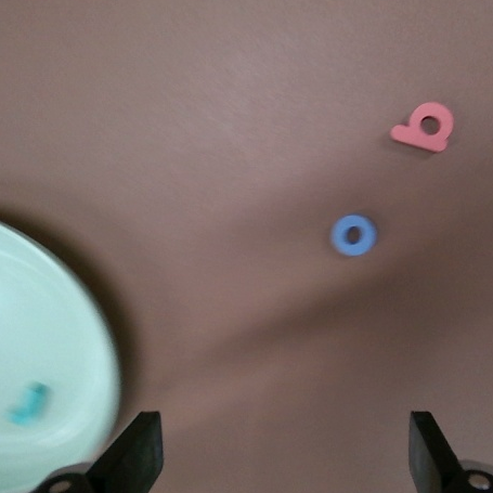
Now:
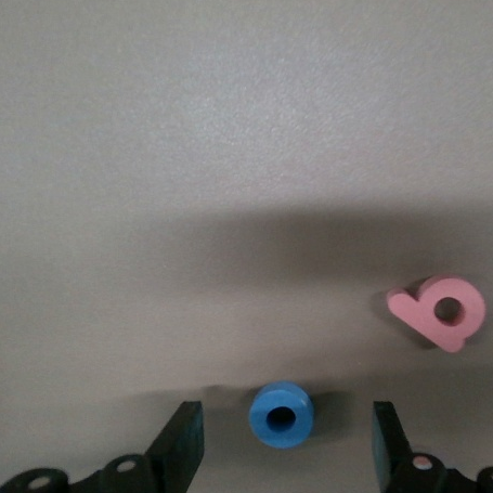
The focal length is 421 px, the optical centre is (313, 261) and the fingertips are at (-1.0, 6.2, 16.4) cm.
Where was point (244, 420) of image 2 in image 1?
[331, 249]
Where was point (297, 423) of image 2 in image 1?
[365, 235]
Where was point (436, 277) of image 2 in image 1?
[415, 107]
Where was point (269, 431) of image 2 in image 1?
[347, 246]
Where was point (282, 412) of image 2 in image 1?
[353, 230]
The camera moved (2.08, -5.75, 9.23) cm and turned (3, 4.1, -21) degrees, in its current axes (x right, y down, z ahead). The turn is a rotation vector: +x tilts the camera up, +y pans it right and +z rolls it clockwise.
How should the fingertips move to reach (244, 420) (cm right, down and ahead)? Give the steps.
Match in image 1: (331, 249)
Lens distortion: small
Corrected for the turn = (331, 249) rotated by (-3, -4.1, 21) degrees = (301, 272)
Disparity in y = 272 − 420 = -148 px
Pixels from centre = 272 − 261 = 11 px
Depth = (focal length × move down − pixels from centre × move ahead) ÷ disparity = (421 × (-5.75) − 11 × 9.23) ÷ (-148) = (-2420.75 − 101.53) ÷ (-148) = -2522.28 ÷ (-148) = 17.0 cm
Right of the camera = (x − centre x) × depth ÷ focal length = (244 − 313) × 17.0 ÷ 421 = -2.8 cm
Down from the camera = (y − centre y) × depth ÷ focal length = (420 − 261) × 17.0 ÷ 421 = 6.4 cm
From the fingertips = (right, down, depth) − fingertips = (-2.8, 6.4, 17.0) − (-1.0, 6.2, 16.4) = (-1.8, 0.2, 0.6) cm
Would the fingertips close on that exact spot? maybe
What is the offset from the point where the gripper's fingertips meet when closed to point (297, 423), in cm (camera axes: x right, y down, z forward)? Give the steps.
Match in image 1: (365, 235)
Lens distortion: small
Corrected for the turn = (365, 235) rotated by (-3, -4.1, 21) degrees = (337, 271)
Disparity in y = 271 − 423 = -152 px
Pixels from centre = 271 − 261 = 10 px
Depth = (focal length × move down − pixels from centre × move ahead) ÷ disparity = (421 × (-5.75) − 10 × 9.23) ÷ (-152) = (-2420.75 − 92.3) ÷ (-152) = -2513.05 ÷ (-152) = 16.5 cm
Right of the camera = (x − centre x) × depth ÷ focal length = (297 − 313) × 16.5 ÷ 421 = -0.6 cm
Down from the camera = (y − centre y) × depth ÷ focal length = (423 − 261) × 16.5 ÷ 421 = 6.3 cm
From the fingertips = (right, down, depth) − fingertips = (-0.6, 6.3, 16.5) − (-1.0, 6.2, 16.4) = (0.4, 0.1, 0.1) cm
Would the fingertips close on that exact spot? yes
